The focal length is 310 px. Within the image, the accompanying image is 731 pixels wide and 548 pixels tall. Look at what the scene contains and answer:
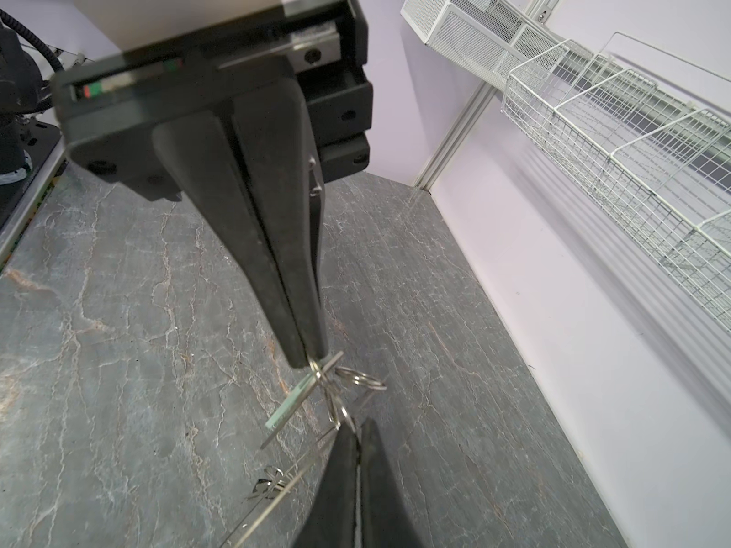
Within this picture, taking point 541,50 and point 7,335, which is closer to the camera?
point 7,335

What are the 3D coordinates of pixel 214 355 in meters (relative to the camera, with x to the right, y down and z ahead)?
(-0.161, 0.080, 0.321)

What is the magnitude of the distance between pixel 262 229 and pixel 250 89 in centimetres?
3.5

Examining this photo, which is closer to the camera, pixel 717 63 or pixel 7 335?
pixel 7 335

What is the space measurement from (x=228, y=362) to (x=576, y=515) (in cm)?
47.8

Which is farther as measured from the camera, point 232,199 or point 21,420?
point 21,420

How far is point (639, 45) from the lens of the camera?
486 mm

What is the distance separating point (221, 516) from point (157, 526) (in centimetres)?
4.4

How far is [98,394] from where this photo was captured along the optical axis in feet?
0.841

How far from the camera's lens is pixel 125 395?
0.869 ft

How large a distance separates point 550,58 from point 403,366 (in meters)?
0.591

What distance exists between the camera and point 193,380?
0.976 feet

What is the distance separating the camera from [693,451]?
40.7 cm

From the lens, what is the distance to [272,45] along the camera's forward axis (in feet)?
0.276

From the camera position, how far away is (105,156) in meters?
0.082

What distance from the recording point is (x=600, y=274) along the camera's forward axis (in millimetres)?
517

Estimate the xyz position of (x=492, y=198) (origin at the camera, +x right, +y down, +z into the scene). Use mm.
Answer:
(285, -158, 702)
